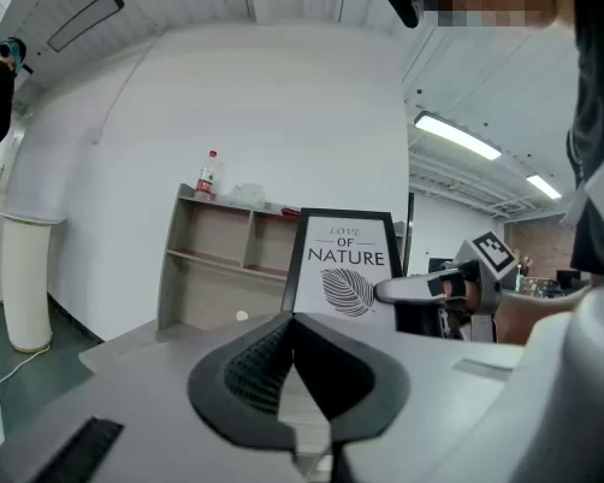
Q: does point (378,87) sit closer to the lens than point (339,335) does
A: No
Q: Say the depth of point (353,330).
A: 85 mm
Q: Of the two, point (301,63) and point (221,334), which is closest to the camera?
A: Point (221,334)
